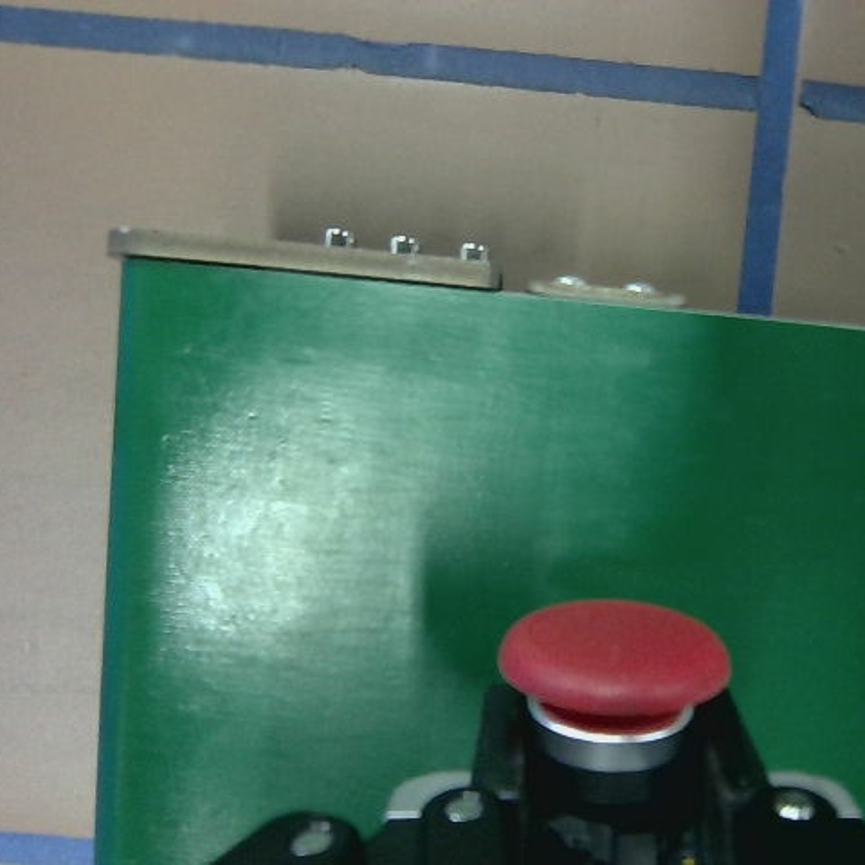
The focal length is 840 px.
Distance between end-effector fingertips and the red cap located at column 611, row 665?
0.025 m

